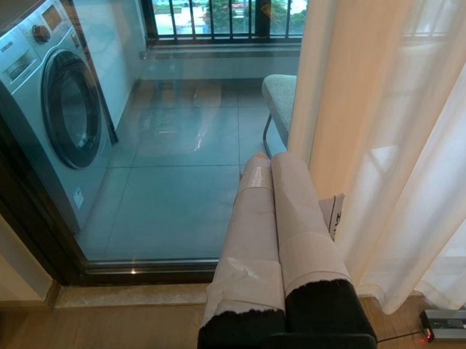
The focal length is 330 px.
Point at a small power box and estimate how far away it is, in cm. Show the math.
Pixel: (452, 326)
Edges: (458, 310), (458, 342)
Span in the image = 342 - 310 = 32 px
Real span ≈ 10.7 cm
Depth = focal length · real span / span in the image = 330 · 10.7 / 32 = 110.3 cm
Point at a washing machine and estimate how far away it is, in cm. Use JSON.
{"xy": [29, 63], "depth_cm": 71.1}
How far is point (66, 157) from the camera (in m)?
0.91
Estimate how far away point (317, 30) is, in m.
0.48
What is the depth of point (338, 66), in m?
0.49
